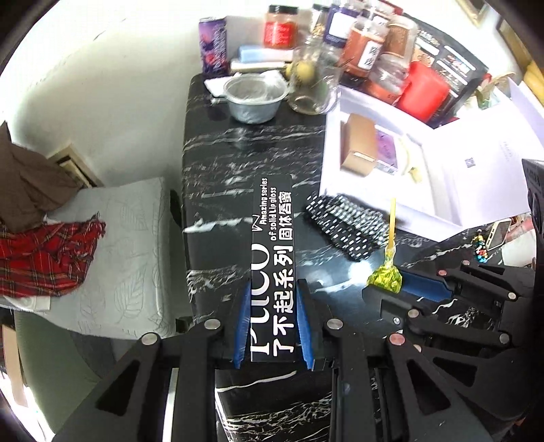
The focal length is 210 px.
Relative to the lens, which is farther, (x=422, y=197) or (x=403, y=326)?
(x=422, y=197)

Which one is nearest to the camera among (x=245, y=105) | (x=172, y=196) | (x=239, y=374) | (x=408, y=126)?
(x=239, y=374)

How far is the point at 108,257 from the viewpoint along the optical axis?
1.511 feet

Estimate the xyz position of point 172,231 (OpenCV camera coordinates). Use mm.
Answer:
(-312, 4, 608)

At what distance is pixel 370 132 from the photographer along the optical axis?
26.7 centimetres

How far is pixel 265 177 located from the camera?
13.3cm

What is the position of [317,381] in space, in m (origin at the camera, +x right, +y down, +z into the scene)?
(0.051, 0.168, 0.183)

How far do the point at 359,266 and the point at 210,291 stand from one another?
17.5cm

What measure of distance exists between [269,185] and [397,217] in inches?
7.71

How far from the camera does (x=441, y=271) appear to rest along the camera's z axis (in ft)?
0.374

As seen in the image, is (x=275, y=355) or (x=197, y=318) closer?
(x=275, y=355)

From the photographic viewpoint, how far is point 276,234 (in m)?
0.122

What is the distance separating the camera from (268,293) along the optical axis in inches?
4.36

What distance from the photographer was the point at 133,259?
1.553ft

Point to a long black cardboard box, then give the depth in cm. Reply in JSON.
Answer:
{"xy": [272, 258], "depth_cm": 11.7}

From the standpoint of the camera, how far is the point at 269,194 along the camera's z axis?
0.129m

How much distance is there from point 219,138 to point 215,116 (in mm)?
56

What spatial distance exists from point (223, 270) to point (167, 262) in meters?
0.381
